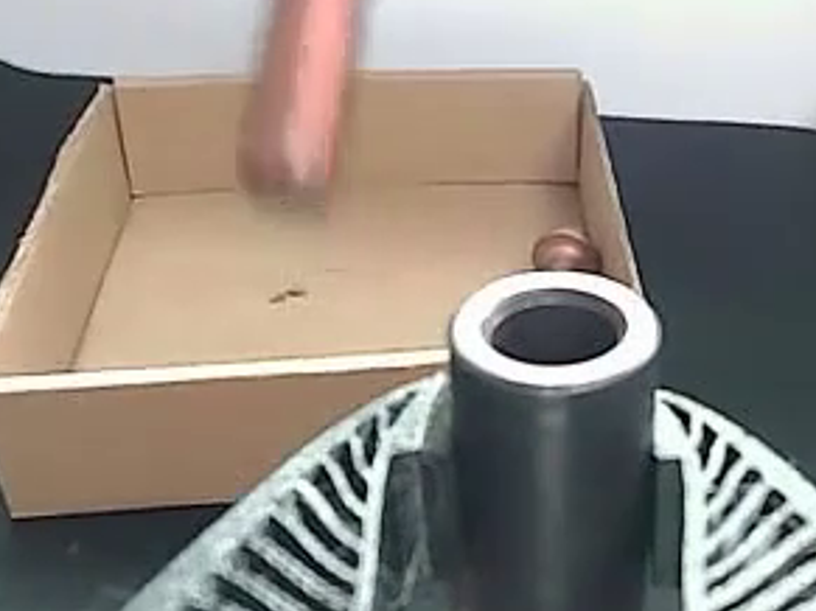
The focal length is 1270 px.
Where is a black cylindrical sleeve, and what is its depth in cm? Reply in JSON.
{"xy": [553, 533], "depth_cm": 12.2}
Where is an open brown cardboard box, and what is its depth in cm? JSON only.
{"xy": [200, 421], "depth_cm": 30.1}
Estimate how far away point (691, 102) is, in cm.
49.8
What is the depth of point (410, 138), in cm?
42.4
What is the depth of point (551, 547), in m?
0.123
